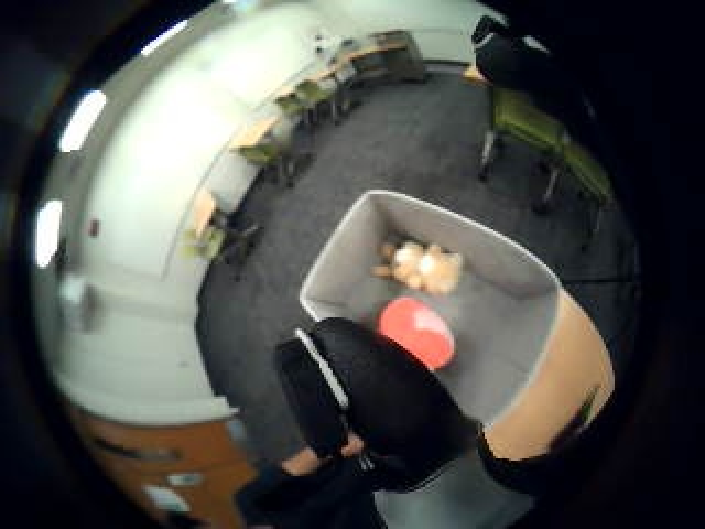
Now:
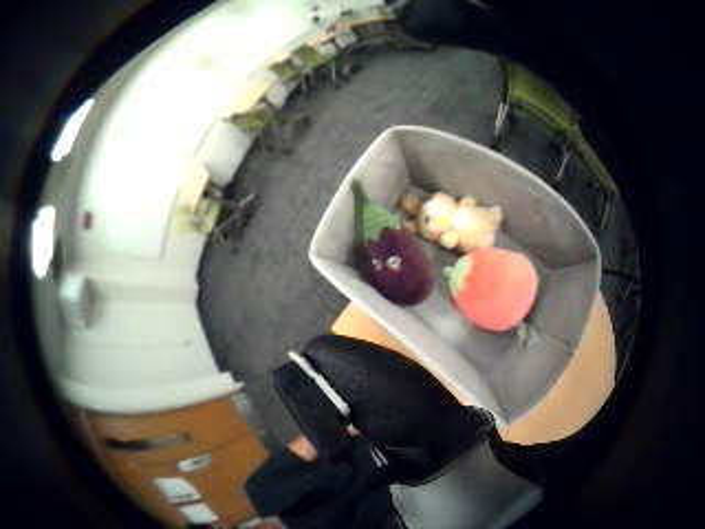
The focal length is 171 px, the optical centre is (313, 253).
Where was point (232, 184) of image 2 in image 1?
[237, 213]
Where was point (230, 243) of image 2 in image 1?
[232, 270]
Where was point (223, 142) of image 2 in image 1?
[230, 172]
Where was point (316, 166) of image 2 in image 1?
[316, 201]
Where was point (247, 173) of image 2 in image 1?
[252, 203]
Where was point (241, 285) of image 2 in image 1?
[240, 312]
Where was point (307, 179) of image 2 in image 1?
[308, 213]
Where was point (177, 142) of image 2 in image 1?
[186, 168]
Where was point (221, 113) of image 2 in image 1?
[229, 144]
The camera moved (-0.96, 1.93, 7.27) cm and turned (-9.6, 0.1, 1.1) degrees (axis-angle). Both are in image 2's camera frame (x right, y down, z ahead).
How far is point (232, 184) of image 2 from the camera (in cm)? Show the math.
Match in image 1: (237, 213)
Lens distortion: too large to triangulate
Estimated depth ≈ 262.0 cm
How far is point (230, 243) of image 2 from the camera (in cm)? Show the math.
Match in image 1: (232, 270)
Lens distortion: small
With the camera's turn undone = (232, 270) rotated by (9.6, -0.1, -1.1) degrees = (232, 243)
Parallax in x = 232 - 230 = 2 px, too small to triangulate
Estimated depth ≈ 230.9 cm
